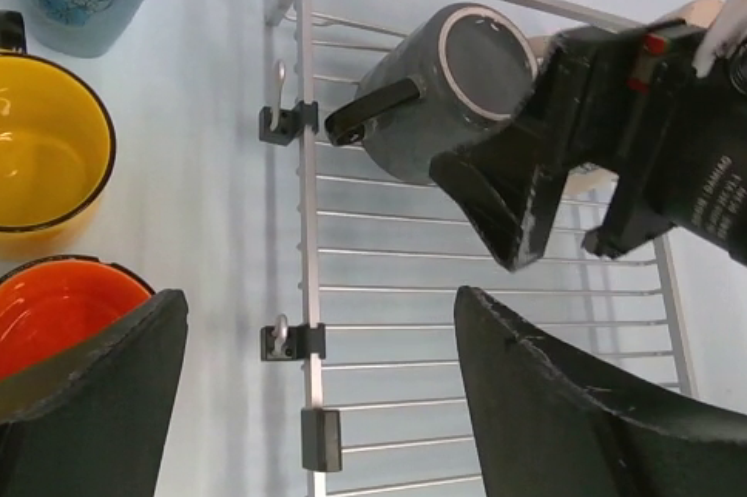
Starting from the middle of the photo, should the arm slide right or left to avoid the orange mug? Answer: Right
Does the right side of the frame lie nearer to the orange mug than the left side does? Answer: No
